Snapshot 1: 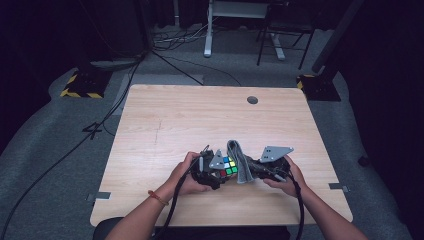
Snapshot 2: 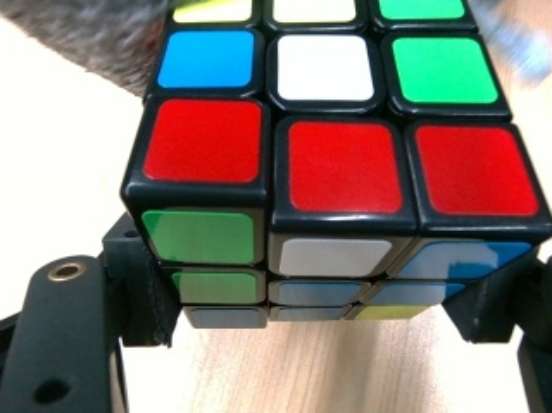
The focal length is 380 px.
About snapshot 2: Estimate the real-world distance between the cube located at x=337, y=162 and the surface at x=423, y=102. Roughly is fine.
0.02 meters
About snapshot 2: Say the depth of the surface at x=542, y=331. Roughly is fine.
0.07 meters
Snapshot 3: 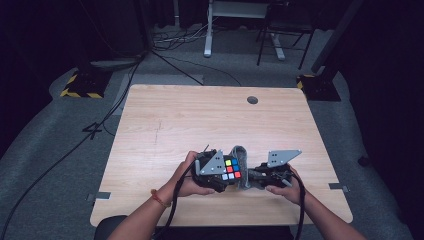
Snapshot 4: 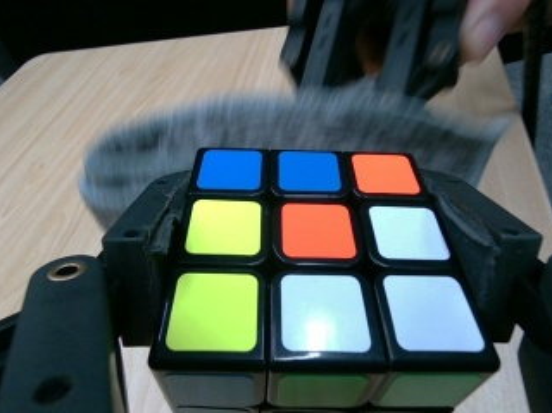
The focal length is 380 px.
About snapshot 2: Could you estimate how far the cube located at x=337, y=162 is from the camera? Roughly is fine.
0.06 meters
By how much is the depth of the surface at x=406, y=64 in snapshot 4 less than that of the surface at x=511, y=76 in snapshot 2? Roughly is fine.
0.03 meters
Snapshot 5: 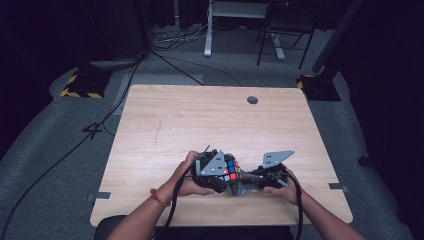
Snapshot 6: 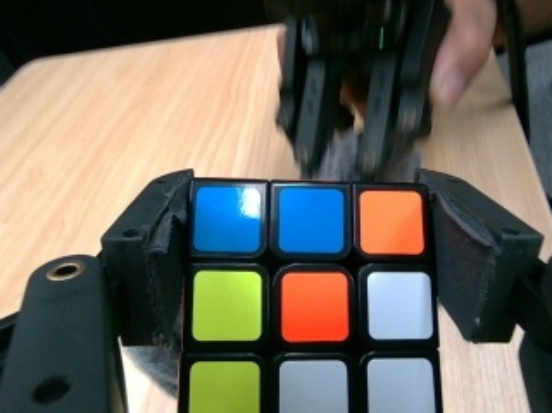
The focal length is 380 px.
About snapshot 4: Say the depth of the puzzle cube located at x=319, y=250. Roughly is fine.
0.08 meters
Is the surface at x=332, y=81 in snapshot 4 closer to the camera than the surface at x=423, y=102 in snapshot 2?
No
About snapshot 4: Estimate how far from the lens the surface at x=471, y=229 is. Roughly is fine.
0.08 meters
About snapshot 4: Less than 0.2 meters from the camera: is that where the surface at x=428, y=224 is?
Yes
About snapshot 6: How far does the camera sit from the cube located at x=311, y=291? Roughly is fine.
0.08 meters
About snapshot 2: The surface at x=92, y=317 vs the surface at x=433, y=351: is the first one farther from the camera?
No
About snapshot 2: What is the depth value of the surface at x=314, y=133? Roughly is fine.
0.07 meters
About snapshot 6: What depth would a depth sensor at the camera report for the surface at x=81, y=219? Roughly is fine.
0.31 meters
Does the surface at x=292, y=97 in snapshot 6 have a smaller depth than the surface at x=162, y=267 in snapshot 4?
No
